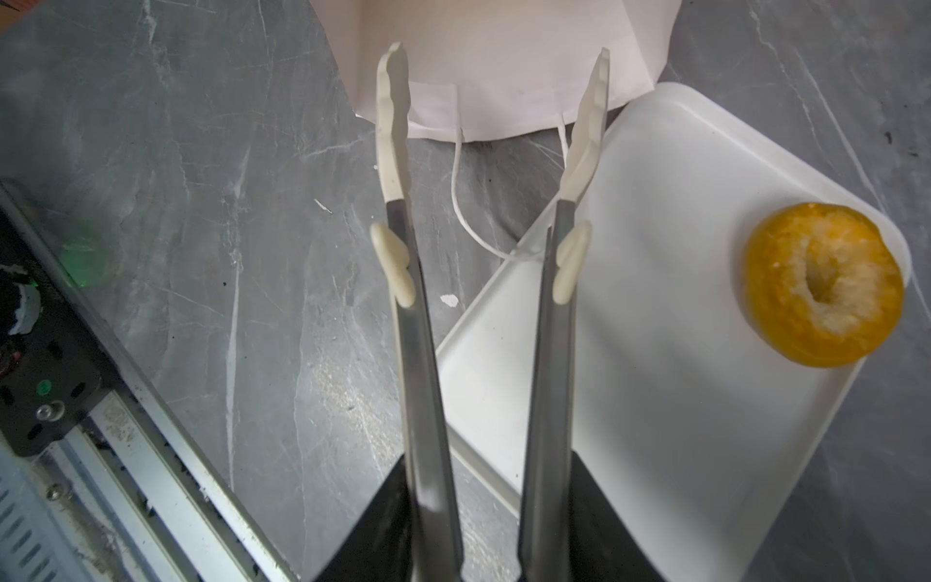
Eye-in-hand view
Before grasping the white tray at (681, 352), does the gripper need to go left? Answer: No.
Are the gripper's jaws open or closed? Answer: Open
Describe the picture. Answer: A two-fingered gripper with pale tips is held over a grey marbled surface, with a pale pink paper bag with string handles ahead of it, a white tray holding a yellow ring-shaped item on the right, and a metal frame at the lower left.
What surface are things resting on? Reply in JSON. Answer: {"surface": "grey marble-look surface with pale veins"}
